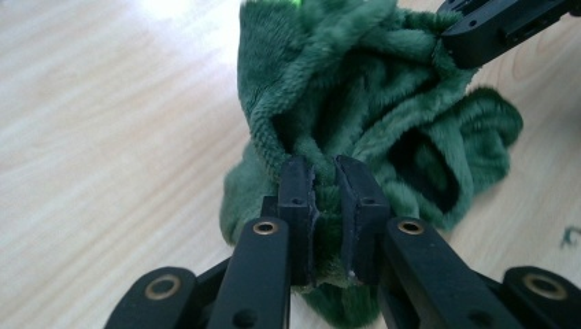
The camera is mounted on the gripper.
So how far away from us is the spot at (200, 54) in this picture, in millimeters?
257 mm
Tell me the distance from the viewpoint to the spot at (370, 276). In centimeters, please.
7.8 cm
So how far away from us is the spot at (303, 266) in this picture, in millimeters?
77 mm
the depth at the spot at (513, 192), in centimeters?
17.0 cm
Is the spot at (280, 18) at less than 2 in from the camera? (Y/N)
N
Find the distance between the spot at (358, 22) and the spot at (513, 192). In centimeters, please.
13.6 cm
